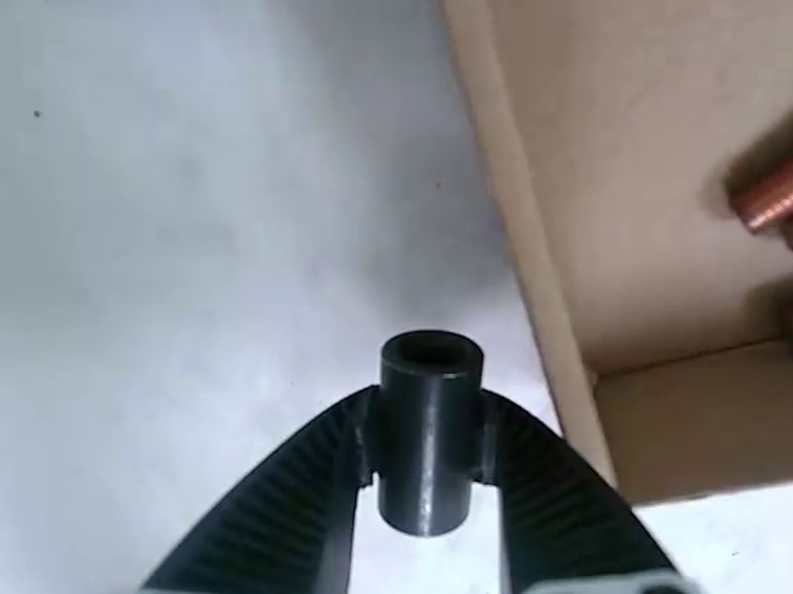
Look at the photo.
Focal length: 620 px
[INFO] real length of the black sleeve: 41 mm
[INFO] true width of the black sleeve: 26 mm
